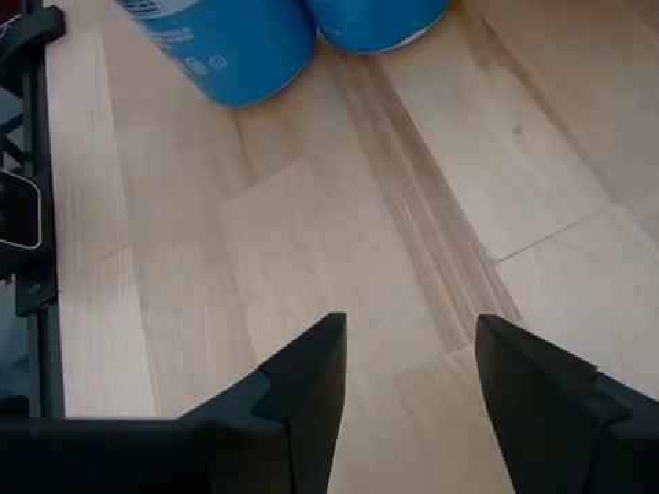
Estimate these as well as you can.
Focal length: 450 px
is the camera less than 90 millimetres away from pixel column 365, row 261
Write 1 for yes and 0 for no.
0
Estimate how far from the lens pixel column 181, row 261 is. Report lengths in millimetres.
Its depth is about 200 millimetres.
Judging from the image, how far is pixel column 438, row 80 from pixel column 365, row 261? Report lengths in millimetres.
~82 millimetres
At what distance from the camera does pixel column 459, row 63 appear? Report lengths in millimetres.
Approximately 180 millimetres.
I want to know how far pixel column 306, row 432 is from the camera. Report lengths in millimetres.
Pixel column 306, row 432 sits about 67 millimetres away.
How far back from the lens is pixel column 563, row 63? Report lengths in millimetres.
Roughly 162 millimetres.
